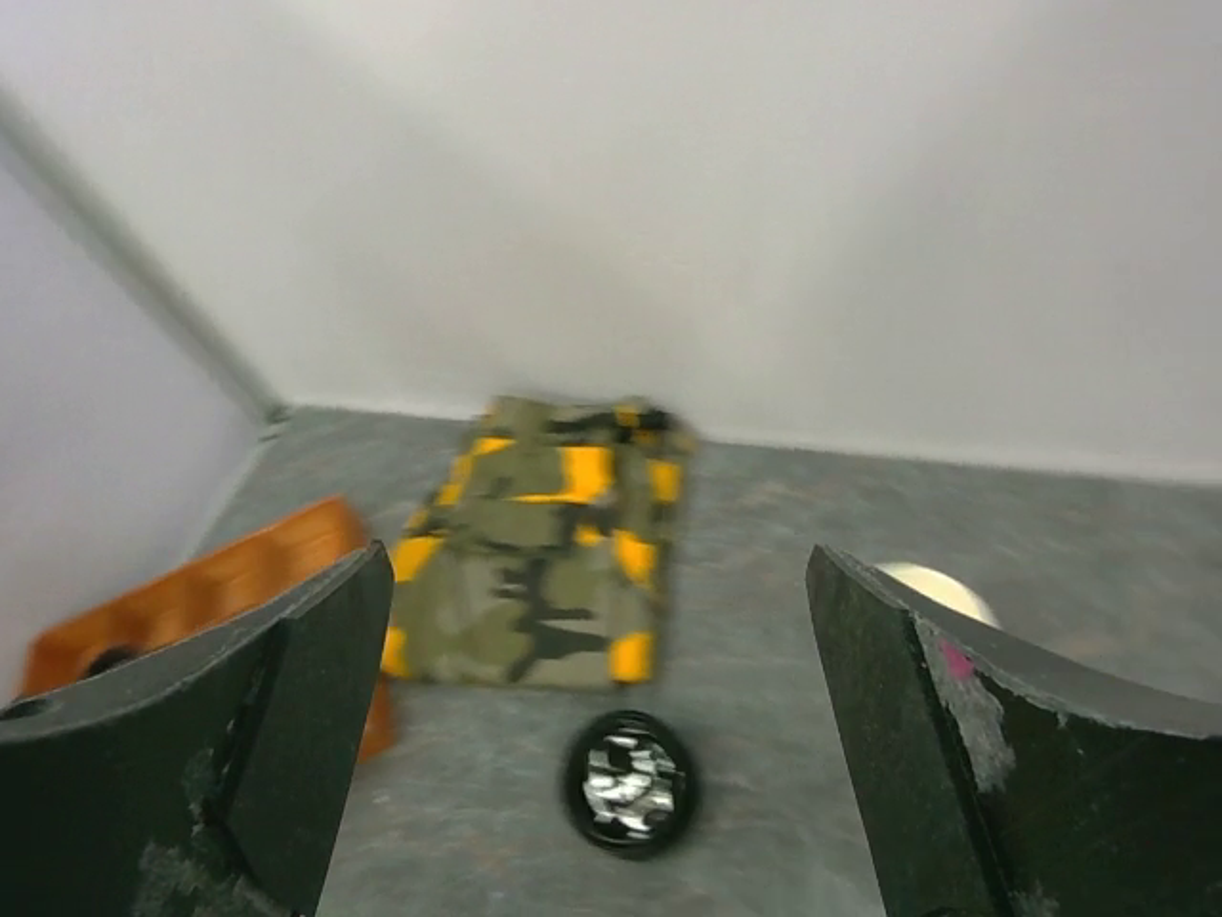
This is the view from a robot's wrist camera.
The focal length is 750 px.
I'd like the distance from the camera to the loose black lid.
Options: 103.1 centimetres | 51.1 centimetres | 25.3 centimetres | 12.6 centimetres
51.1 centimetres

What's the grasp width for the loose black lid?
Options: 9.4 centimetres | 16.5 centimetres
9.4 centimetres

